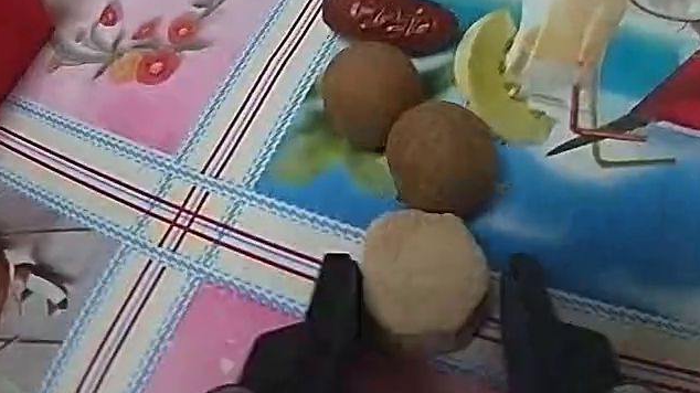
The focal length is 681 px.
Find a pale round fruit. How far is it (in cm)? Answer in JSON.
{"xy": [425, 276], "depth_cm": 11.3}
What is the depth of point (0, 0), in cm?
15.4
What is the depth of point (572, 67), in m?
0.16
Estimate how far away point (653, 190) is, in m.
0.14
